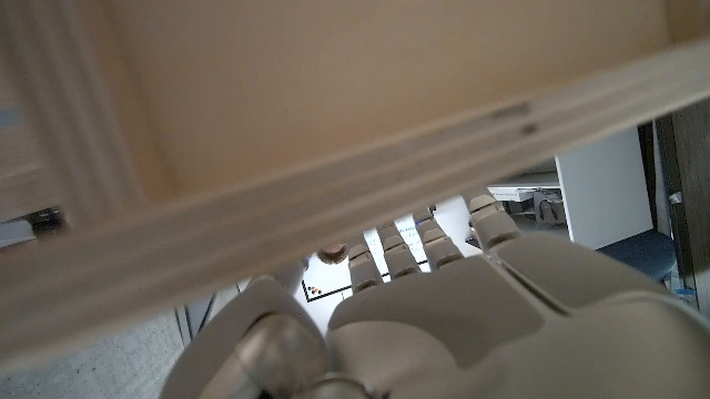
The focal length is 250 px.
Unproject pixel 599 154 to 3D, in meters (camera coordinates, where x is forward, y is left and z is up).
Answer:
(1.244, -1.232, 0.266)

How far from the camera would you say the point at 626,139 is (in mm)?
1250

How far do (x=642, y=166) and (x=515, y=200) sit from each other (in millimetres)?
607

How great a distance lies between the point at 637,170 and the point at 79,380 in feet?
8.679

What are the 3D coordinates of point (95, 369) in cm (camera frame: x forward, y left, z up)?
(100.1, 105.9, -59.1)

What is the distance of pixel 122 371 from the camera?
109.9 centimetres

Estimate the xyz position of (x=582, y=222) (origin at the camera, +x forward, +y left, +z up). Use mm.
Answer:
(1270, -1172, -49)

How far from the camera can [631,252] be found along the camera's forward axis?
1.289 metres

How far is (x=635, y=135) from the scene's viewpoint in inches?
49.32

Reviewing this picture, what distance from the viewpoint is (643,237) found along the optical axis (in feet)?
4.299

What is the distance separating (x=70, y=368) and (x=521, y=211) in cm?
249.1

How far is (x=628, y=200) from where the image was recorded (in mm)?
1279

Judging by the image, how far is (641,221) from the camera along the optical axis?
4.259 feet

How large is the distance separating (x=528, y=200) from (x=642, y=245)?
57.5 centimetres

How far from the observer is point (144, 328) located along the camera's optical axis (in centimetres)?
126.7

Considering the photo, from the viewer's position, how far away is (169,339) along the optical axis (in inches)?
54.93
